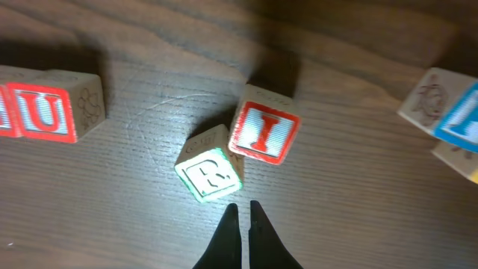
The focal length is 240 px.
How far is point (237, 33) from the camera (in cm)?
13.0
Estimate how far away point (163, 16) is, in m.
0.127
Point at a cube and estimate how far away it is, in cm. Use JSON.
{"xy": [58, 104], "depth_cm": 11.9}
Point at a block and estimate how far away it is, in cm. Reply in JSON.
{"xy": [208, 167], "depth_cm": 13.1}
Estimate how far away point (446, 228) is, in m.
0.184
